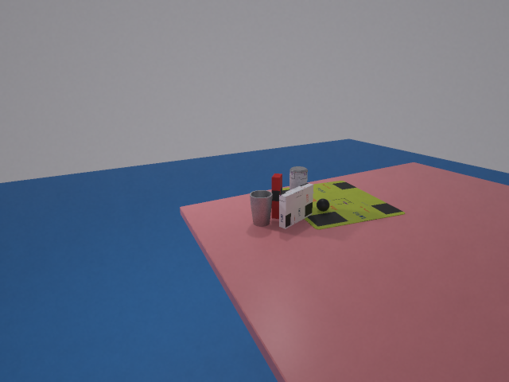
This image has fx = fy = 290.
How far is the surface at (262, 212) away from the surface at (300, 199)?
11.2 centimeters

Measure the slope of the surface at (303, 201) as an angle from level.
90°

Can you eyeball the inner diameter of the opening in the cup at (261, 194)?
5.8 centimeters

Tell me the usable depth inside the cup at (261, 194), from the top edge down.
8.7 centimeters

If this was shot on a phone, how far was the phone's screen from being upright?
20°

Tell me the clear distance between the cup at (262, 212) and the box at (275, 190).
1.1 centimeters

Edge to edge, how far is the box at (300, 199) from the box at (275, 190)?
3.2 centimeters

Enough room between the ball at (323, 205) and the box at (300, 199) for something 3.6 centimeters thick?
no

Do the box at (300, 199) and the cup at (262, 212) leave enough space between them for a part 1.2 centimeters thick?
yes

